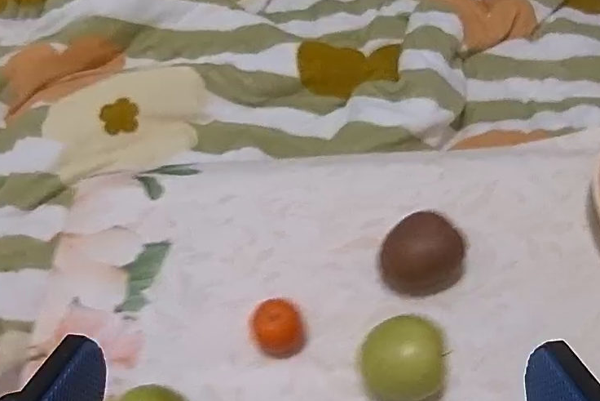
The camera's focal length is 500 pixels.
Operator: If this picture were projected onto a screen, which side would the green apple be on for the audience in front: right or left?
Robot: right
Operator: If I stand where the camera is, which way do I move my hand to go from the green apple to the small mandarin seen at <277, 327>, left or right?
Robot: left
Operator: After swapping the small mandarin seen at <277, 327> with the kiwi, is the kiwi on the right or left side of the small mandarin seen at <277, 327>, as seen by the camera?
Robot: left
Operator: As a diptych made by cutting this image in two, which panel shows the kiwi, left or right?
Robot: right
